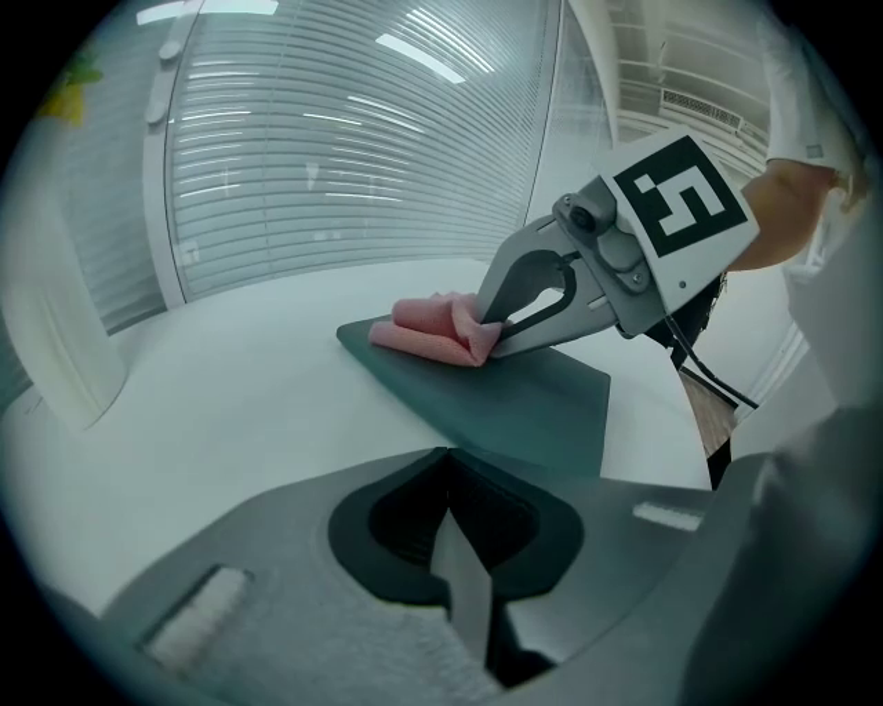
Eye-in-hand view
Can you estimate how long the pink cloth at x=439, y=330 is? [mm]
82 mm
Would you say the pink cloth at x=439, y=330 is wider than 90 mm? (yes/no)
no
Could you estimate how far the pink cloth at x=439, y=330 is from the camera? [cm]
14.8 cm
